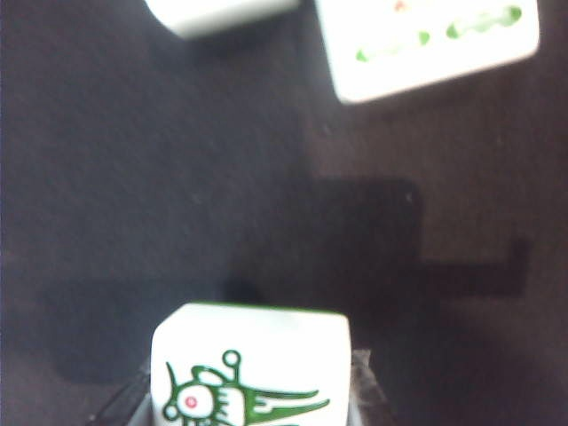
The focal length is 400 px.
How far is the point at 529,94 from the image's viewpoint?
0.11 m

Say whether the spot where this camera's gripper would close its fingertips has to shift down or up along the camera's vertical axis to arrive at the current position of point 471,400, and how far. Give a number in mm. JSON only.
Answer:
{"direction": "down", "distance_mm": 24}

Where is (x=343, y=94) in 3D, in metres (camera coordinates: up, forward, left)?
(0.028, 0.095, -0.012)

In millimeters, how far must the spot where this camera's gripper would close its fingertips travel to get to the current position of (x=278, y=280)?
34

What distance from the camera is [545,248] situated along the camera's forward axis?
121mm

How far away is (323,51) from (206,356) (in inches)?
3.23

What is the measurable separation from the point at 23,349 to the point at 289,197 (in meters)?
0.10

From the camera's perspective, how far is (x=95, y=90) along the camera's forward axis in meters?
0.11

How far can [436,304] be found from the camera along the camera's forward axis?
0.411ft

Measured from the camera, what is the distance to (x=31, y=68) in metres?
0.11

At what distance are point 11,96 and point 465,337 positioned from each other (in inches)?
5.95

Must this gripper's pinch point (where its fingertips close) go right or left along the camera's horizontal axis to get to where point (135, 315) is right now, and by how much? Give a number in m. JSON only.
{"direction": "left", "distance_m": 0.039}

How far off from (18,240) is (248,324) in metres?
0.08

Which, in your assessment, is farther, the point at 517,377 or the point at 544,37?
the point at 517,377

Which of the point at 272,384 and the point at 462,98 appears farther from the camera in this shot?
the point at 462,98

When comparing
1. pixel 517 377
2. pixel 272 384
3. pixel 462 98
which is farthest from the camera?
pixel 517 377

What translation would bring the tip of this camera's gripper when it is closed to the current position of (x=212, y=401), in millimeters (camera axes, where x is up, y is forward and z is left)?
(-3, -7, 8)

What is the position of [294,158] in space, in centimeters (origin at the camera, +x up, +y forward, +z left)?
(1.6, 11.5, -0.1)

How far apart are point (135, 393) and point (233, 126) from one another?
0.230 feet

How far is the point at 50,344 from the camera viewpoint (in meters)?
0.13

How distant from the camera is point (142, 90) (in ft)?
0.36

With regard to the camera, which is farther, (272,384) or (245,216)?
(245,216)

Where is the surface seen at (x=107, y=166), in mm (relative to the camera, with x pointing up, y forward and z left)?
(14, 115, 52)

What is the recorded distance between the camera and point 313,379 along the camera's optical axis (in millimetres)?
87

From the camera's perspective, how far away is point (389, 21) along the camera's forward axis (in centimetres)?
8.8

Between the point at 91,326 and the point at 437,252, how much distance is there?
4.30 inches

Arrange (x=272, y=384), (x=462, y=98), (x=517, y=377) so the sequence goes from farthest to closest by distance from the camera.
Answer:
(x=517, y=377) → (x=462, y=98) → (x=272, y=384)
